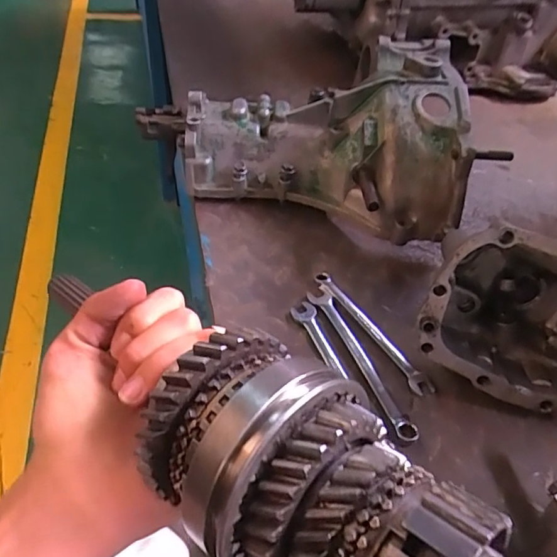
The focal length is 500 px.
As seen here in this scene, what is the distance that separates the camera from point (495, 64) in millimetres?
842

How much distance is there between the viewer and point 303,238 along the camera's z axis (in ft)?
1.788

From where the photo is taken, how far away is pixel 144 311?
0.239m

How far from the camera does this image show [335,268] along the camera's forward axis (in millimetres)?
516

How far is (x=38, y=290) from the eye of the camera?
4.524ft

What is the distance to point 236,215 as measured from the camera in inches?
22.13

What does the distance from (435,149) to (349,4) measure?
17.64 inches

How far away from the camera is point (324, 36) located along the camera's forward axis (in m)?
0.990

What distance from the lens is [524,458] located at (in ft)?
1.262

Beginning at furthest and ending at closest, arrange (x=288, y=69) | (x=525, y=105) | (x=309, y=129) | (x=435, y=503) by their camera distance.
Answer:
(x=288, y=69) → (x=525, y=105) → (x=309, y=129) → (x=435, y=503)

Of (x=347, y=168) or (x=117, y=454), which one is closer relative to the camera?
(x=117, y=454)

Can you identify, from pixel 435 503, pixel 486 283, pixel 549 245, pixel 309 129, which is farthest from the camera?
pixel 309 129

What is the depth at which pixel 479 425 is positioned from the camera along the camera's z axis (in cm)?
40.4

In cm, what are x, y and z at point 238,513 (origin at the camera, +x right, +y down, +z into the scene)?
(-1.3, 7.6, 16.0)

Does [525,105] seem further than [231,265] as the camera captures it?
Yes

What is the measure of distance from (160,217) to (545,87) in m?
1.253

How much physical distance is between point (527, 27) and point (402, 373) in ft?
2.211

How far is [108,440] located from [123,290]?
6.8cm

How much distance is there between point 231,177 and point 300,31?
620 mm

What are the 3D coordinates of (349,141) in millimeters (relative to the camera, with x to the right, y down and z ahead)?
(77, -149, 537)

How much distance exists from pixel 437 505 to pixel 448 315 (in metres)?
0.298

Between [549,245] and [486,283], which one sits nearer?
[549,245]

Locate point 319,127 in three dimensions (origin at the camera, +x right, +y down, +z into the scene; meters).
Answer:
(0.046, -0.168, 0.553)
